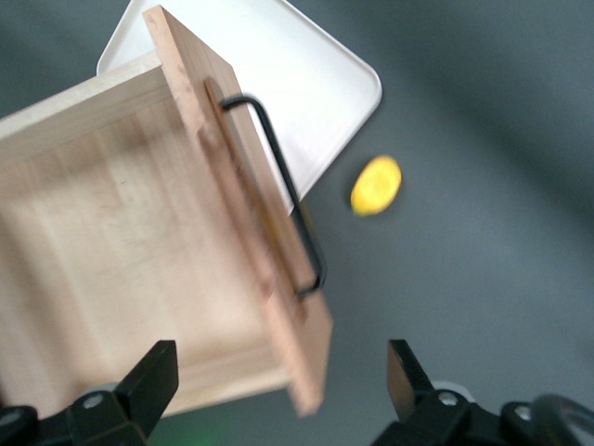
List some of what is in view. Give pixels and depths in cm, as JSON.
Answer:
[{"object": "drawer", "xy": [131, 242], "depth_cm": 37.4}]

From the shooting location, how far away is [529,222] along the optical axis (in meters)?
0.496

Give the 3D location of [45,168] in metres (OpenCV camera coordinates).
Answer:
(-0.270, -0.057, 0.372)

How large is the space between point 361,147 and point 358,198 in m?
0.079

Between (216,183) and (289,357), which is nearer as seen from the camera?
(216,183)

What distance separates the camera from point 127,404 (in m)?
0.105

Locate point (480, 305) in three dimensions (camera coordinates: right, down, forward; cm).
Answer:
(26.6, 12.2, 52.8)

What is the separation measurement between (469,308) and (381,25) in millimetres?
424

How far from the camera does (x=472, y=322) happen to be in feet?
1.754

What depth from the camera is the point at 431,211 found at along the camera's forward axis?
51.6cm

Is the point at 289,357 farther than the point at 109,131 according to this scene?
No

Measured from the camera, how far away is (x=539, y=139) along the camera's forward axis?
47.5cm

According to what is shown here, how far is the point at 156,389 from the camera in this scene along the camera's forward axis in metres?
0.122

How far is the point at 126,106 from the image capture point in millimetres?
323

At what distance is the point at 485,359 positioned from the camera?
54.1 cm

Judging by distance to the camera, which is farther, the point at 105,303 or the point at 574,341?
the point at 574,341

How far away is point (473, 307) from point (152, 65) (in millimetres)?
515

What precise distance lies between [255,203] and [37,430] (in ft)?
0.603
